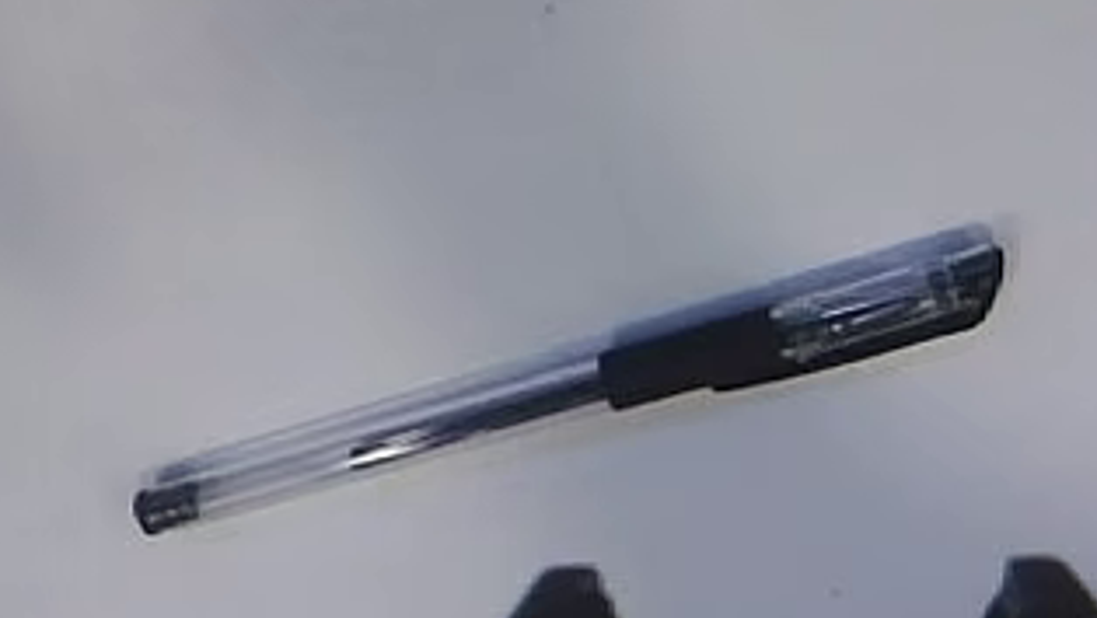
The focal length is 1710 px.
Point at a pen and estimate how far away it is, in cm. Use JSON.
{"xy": [924, 288], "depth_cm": 27.6}
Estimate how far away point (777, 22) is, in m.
0.271
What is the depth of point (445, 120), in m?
0.277
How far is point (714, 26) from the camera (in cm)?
27.1
